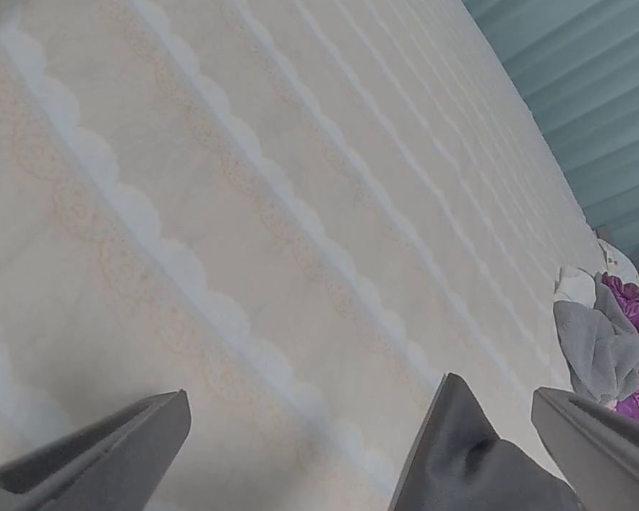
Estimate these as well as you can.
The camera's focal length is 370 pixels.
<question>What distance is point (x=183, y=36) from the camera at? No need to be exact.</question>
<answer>Around 19 centimetres.</answer>
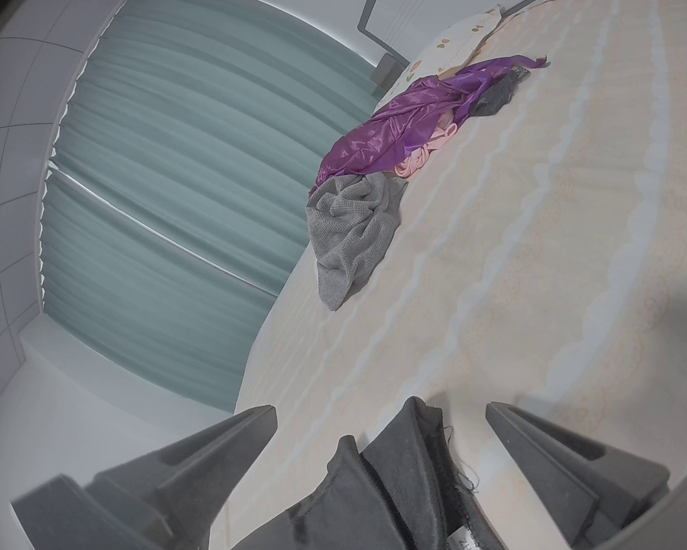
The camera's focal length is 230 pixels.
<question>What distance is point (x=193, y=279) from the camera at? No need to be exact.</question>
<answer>Around 160 centimetres.</answer>
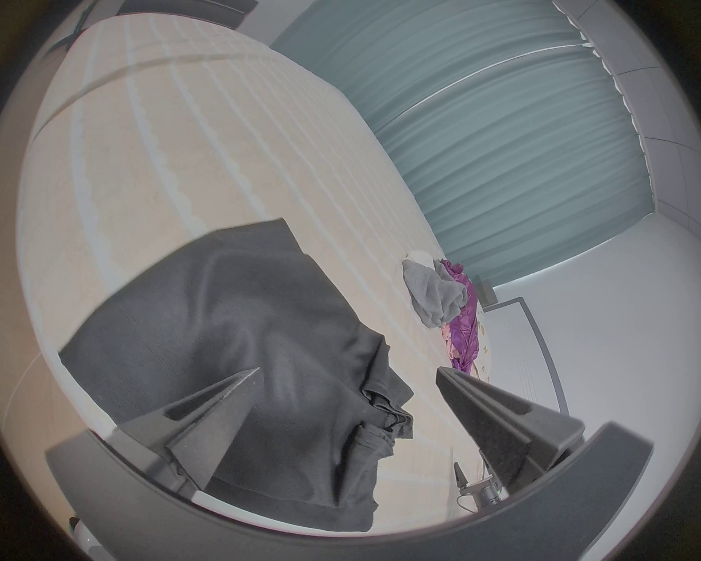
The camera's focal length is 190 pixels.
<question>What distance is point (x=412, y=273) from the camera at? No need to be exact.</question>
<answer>Around 44 centimetres.</answer>
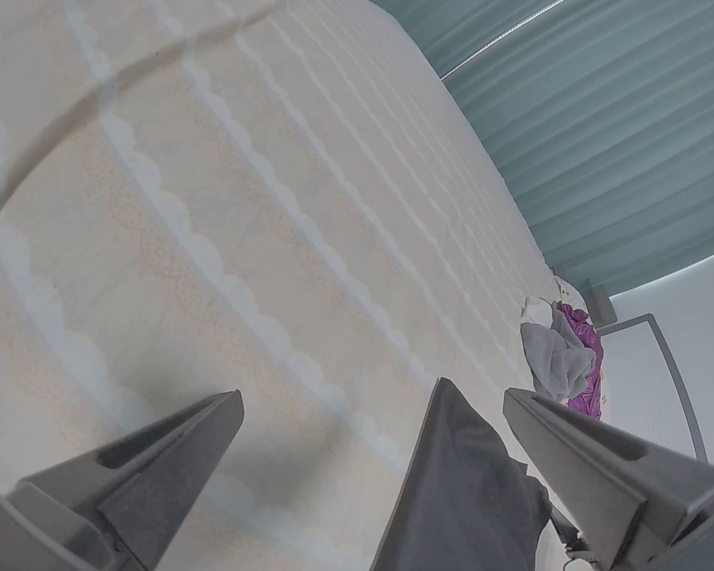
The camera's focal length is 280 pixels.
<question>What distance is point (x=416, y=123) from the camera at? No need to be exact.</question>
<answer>Around 47 centimetres.</answer>
